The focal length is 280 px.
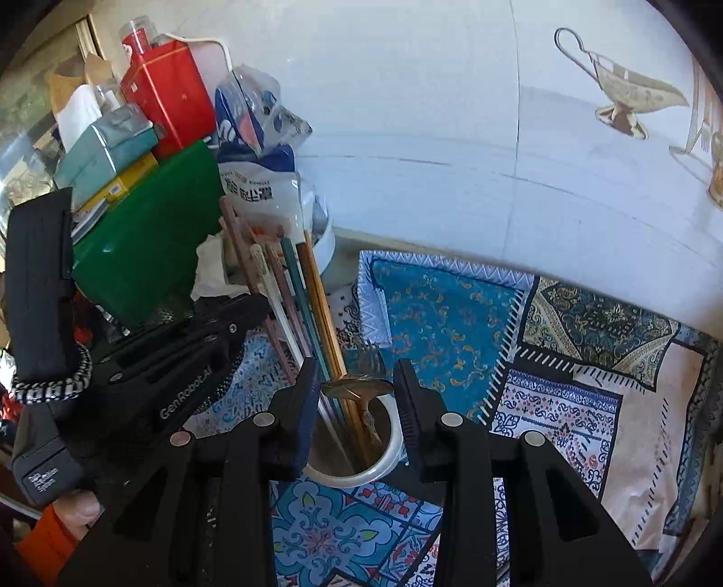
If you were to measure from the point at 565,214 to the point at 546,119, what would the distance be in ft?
0.325

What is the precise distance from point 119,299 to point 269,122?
321 mm

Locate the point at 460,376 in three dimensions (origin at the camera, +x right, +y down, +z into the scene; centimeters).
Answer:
(12.0, 8.8, 29.0)

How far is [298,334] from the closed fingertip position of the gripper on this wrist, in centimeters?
8.4

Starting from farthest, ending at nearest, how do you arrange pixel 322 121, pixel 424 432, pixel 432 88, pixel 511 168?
1. pixel 322 121
2. pixel 511 168
3. pixel 432 88
4. pixel 424 432

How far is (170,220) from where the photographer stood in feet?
1.096

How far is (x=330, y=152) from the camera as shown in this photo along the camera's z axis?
317mm

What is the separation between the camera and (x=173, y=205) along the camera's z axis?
0.330m

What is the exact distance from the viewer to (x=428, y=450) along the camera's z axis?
0.228 feet

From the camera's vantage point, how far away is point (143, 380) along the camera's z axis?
3.39 inches

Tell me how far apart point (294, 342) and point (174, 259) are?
294mm

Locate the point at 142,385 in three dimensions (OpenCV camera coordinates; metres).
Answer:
(-0.082, 0.034, 0.081)

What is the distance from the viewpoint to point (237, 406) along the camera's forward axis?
32.6 cm

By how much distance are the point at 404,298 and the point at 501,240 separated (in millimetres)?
151

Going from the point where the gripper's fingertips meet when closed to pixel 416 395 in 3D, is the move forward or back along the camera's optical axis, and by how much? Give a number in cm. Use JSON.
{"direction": "back", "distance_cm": 3.8}

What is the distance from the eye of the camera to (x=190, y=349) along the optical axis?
10.9 cm

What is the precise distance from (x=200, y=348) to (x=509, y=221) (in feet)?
0.982

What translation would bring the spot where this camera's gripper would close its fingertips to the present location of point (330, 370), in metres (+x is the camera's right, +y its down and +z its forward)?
(-0.019, 0.018, 0.079)

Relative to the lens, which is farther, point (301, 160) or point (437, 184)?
point (301, 160)

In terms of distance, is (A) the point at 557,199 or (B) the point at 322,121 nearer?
(A) the point at 557,199

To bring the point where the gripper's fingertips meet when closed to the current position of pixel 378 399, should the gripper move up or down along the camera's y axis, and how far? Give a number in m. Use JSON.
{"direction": "down", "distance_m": 0.042}

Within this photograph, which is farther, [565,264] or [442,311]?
[442,311]

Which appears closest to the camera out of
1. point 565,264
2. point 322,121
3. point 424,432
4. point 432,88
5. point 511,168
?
point 424,432

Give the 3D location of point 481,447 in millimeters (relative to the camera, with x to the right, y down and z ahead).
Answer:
(35, 41, 63)

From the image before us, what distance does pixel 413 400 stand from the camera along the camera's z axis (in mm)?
90

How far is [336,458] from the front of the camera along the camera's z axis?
0.215m

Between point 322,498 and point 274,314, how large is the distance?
0.669 feet
